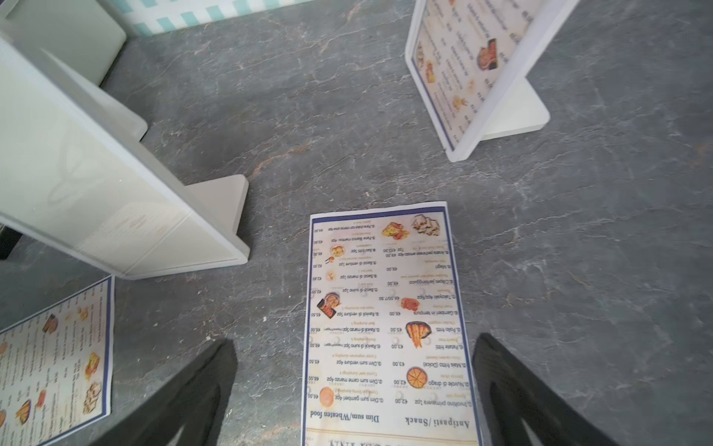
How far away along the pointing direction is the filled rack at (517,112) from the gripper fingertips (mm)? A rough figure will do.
222 millimetres
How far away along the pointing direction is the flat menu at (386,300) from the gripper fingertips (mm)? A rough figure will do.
116 millimetres
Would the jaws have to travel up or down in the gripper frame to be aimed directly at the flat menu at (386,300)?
down
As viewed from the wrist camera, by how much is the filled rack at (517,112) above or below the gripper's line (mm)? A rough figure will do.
up: 61 millimetres
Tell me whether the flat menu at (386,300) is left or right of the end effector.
right
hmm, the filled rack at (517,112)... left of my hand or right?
right
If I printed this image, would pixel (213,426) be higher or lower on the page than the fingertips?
lower
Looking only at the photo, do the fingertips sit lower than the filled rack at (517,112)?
yes
